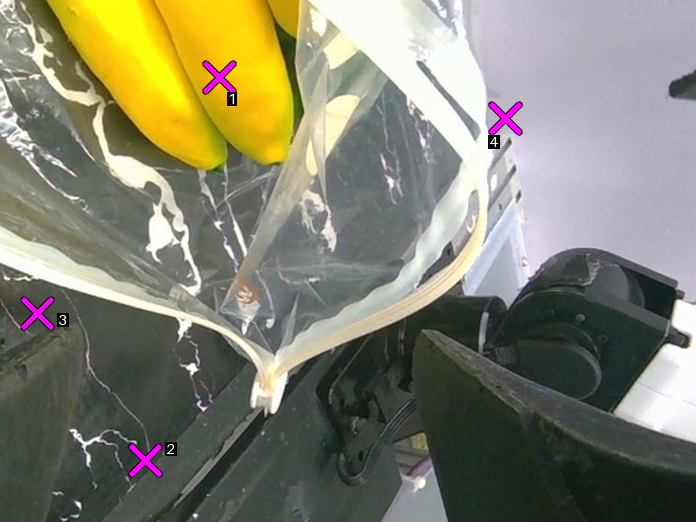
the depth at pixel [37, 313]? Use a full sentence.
The distance from the camera to pixel [37, 313] comes out to 185 millimetres.
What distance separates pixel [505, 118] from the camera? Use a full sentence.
From where the picture was taken, pixel [505, 118] is about 607 millimetres away.
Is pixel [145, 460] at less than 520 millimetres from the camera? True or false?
true
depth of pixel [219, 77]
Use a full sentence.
Pixel [219, 77] has a depth from the camera of 191 millimetres.
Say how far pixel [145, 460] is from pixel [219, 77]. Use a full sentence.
The distance from pixel [145, 460] to pixel [219, 77] is 148 millimetres.
